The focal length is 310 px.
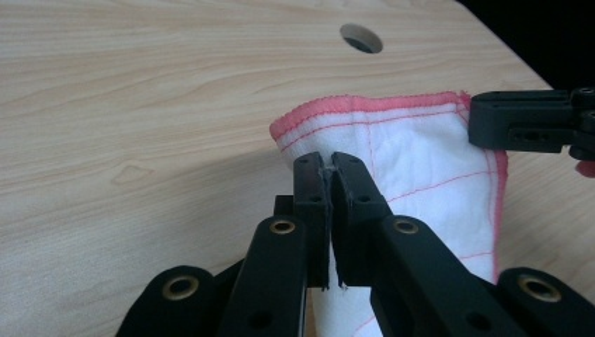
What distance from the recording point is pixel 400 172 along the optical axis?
0.139 metres

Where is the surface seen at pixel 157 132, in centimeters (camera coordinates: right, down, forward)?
(-8.8, -2.3, 19.1)

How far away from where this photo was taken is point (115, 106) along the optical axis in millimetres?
193

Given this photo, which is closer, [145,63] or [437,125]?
[437,125]

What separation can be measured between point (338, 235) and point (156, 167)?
135 millimetres

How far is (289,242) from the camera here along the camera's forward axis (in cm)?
6.7

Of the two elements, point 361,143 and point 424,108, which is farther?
point 424,108

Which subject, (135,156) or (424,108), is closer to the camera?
(424,108)

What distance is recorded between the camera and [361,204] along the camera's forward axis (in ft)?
0.254

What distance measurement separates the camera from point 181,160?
18.6 cm

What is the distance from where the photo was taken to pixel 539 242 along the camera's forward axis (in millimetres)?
235

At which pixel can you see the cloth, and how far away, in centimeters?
[413, 162], 14.3 centimeters

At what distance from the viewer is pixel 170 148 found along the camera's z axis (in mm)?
188

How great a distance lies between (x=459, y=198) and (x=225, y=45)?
0.211 m

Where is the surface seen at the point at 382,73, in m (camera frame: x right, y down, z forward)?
(0.083, -0.094, 0.299)

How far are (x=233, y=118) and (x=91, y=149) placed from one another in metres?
0.087

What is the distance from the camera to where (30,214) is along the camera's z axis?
0.482 feet

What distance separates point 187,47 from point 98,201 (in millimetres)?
142
